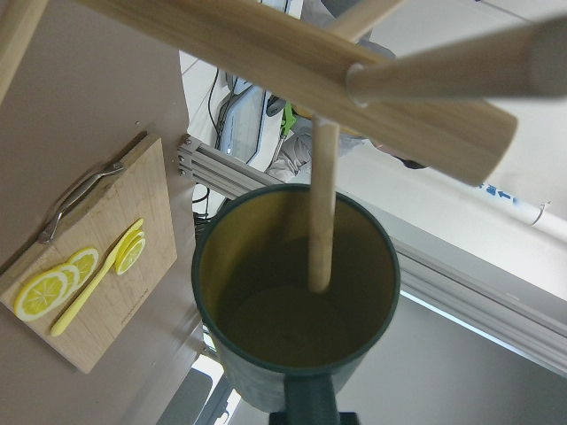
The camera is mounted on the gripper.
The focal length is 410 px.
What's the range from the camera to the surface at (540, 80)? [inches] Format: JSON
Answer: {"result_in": 2.3}
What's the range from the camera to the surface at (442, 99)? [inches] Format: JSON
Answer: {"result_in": 3.3}
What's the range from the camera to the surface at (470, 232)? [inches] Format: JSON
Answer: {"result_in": 99.8}
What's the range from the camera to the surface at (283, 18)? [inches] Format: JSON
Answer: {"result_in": 5.0}
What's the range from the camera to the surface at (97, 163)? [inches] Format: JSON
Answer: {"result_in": 17.3}
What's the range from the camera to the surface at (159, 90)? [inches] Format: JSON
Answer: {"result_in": 18.9}
